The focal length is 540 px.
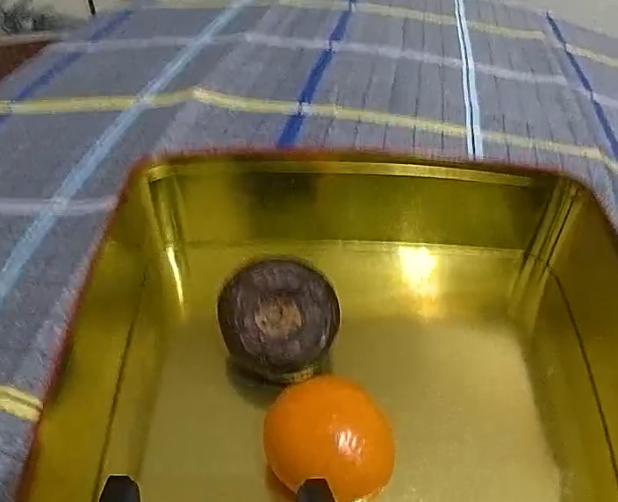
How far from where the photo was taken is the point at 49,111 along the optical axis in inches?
12.79

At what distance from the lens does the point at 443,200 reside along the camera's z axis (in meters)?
0.206

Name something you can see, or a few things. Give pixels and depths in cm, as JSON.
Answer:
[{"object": "dark purple-brown round fruit", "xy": [277, 319], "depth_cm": 16.9}, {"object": "gold tin", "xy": [615, 426], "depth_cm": 16.0}]

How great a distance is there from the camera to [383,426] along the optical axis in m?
0.141

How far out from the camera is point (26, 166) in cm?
27.7

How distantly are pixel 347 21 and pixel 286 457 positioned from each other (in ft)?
1.299

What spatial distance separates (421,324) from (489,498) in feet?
0.230

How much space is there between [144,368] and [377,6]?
0.421m

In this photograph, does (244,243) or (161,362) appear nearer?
(161,362)

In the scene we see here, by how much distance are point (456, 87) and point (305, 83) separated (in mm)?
103

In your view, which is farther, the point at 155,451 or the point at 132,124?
the point at 132,124

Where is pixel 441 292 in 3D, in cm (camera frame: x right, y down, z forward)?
(5.3, 1.5, 21.0)

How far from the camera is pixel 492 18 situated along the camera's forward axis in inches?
18.85

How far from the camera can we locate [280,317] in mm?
169

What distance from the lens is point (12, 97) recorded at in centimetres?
34.7

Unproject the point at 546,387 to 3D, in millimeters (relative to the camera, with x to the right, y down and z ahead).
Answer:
(89, 46, 181)

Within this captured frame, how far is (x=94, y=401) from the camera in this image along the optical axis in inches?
5.78

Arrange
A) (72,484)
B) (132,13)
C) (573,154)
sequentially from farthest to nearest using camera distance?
1. (132,13)
2. (573,154)
3. (72,484)
